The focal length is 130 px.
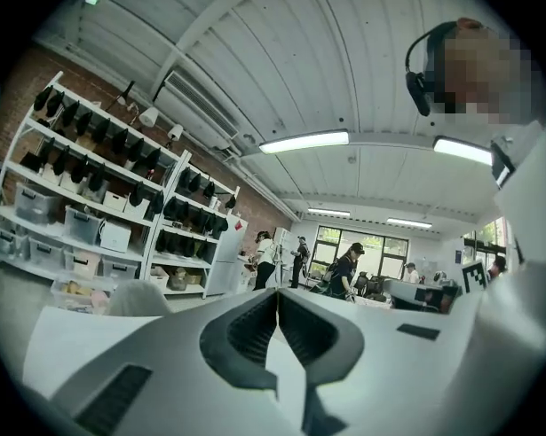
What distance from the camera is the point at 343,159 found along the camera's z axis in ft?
7.432

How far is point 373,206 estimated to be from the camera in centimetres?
297.4

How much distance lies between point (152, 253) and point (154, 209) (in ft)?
1.822

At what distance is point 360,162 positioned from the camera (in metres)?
2.152

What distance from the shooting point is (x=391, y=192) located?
251.4 cm

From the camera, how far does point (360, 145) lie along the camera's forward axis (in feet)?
5.017

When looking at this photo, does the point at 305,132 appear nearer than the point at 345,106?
No

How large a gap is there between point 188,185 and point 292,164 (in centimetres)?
217.6

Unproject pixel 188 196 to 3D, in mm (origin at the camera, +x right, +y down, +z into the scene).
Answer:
(-1233, -326, 1772)

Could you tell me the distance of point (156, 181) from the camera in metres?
1.741

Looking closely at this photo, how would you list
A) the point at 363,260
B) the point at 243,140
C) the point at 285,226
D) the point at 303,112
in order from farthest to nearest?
the point at 285,226
the point at 363,260
the point at 243,140
the point at 303,112

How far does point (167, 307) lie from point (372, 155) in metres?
3.134

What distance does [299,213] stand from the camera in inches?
233.17

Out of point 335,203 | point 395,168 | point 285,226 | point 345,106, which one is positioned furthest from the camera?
point 285,226

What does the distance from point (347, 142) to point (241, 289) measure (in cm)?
373.8

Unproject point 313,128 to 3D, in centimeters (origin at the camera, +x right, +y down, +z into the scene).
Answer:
(62.8, -140.8, 182.1)

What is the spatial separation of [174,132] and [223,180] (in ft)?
5.314

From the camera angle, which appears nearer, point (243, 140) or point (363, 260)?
point (243, 140)

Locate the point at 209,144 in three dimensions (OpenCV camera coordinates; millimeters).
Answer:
(-1228, -1439, 2310)

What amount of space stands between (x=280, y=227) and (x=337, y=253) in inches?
101.20

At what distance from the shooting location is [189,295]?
1.971 metres

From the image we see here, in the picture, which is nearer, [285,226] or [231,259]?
[231,259]

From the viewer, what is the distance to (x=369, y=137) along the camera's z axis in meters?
1.462
